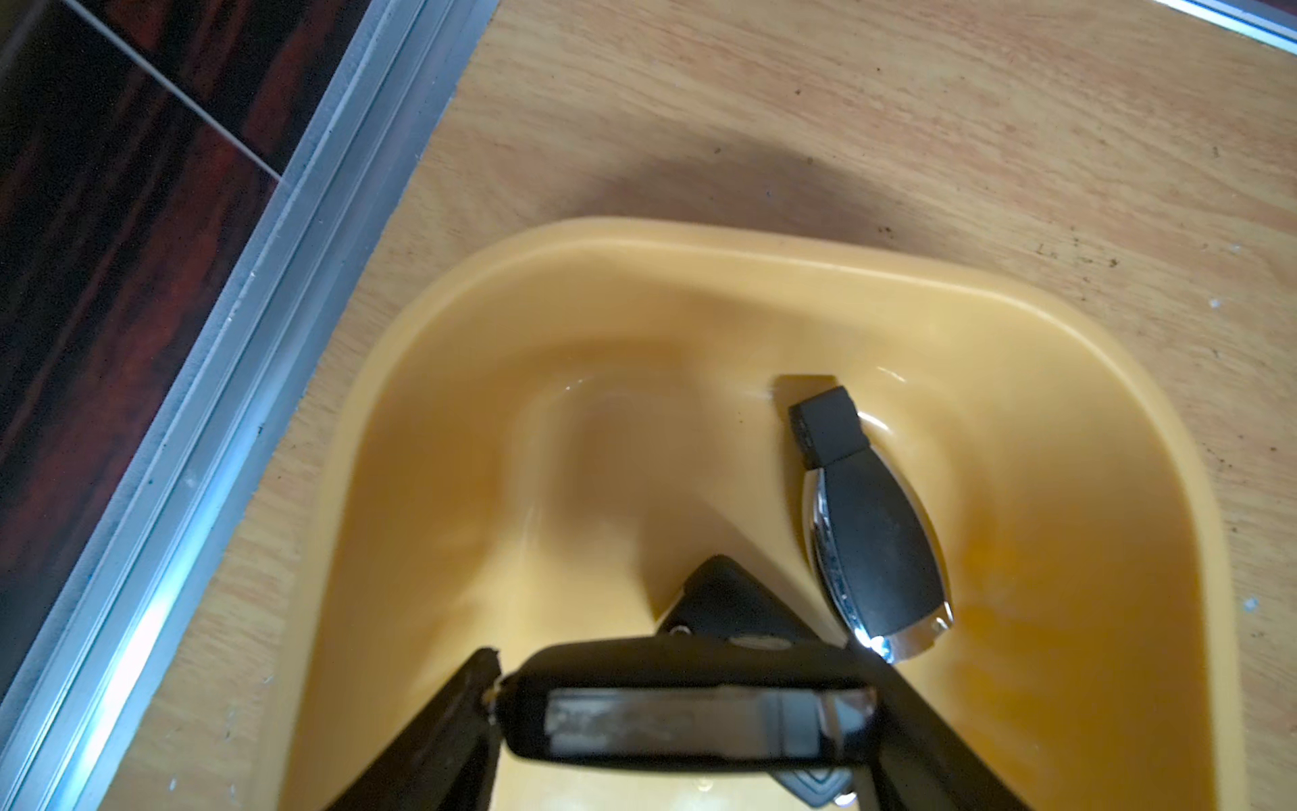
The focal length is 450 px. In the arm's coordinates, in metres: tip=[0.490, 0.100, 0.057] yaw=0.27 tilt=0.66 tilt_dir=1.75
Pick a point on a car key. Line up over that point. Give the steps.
Car key: pixel (673, 723)
Going straight down, the gripper lands at: (665, 667)
Gap right in the image: about -0.001 m
Gap up in the image: about 0.003 m
Image right, in the arm's axes = (cos(yaw), sin(yaw)) = (cos(0.27), sin(0.27)) = (0.964, 0.267)
Image up, in the arm's axes = (-sin(yaw), cos(yaw)) = (-0.267, 0.964)
Move = gap right * image right + gap up * image up = -0.001 * (0.964, 0.267) + 0.003 * (-0.267, 0.964) = (-0.002, 0.003) m
Target = tip + move = (0.490, 0.100) + (-0.002, 0.003) = (0.488, 0.103) m
Length of the move = sqrt((-0.002)^2 + 0.003^2) = 0.004 m
Lined up before the move (within 0.02 m)? 0.004 < 0.02, so yes
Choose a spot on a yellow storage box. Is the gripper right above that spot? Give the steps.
Yellow storage box: pixel (702, 239)
Going straight down, the gripper lands at: (665, 667)
Gap right in the image: about 0.008 m
Gap up in the image: about 0.084 m
Image right, in the arm's axes = (cos(yaw), sin(yaw)) = (cos(0.27), sin(0.27)) = (0.964, 0.267)
Image up, in the arm's axes = (-sin(yaw), cos(yaw)) = (-0.267, 0.964)
Move = gap right * image right + gap up * image up = 0.008 * (0.964, 0.267) + 0.084 * (-0.267, 0.964) = (-0.015, 0.083) m
Target = tip + move = (0.490, 0.100) + (-0.015, 0.083) = (0.475, 0.183) m
Length of the move = sqrt((-0.015)^2 + 0.083^2) = 0.084 m
Lined up (within 0.02 m)? 0.084 >= 0.02, so no
